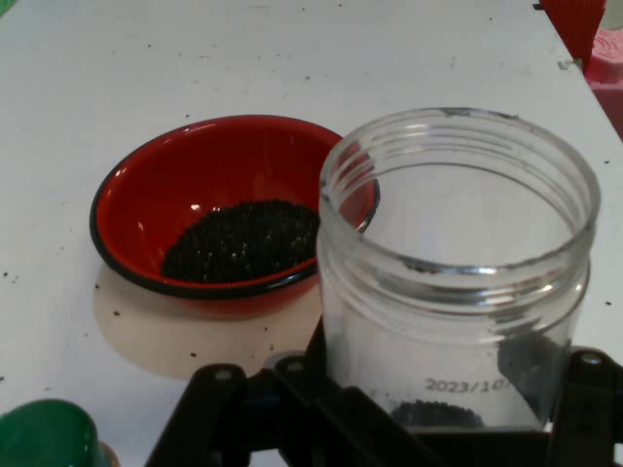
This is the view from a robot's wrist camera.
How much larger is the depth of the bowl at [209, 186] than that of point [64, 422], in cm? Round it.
21
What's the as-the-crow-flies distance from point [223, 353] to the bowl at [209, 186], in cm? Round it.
12
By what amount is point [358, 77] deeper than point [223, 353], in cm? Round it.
21
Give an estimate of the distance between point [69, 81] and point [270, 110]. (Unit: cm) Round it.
20
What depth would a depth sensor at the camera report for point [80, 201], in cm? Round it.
42
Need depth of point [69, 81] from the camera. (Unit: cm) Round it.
55
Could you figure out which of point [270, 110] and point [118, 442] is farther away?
point [270, 110]
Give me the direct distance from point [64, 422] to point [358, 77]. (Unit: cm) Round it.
42
